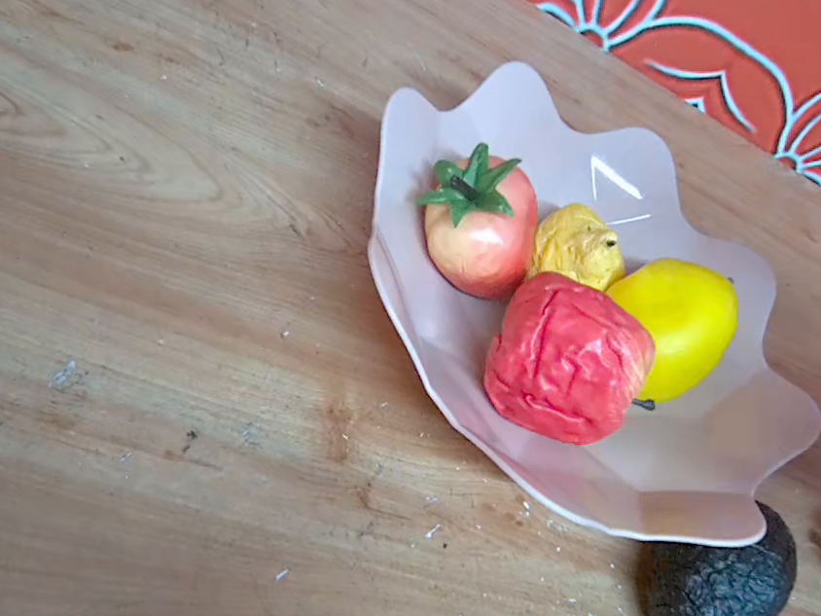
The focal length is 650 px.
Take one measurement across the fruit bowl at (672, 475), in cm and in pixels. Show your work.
True span ~ 23.8 cm
Edges: (394, 93), (765, 525)
Span in pixels = sqrt((765 - 394)**2 + (525 - 93)**2) = 569 px
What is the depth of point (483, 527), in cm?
29.1
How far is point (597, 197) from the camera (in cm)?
39.0
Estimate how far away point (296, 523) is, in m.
0.253
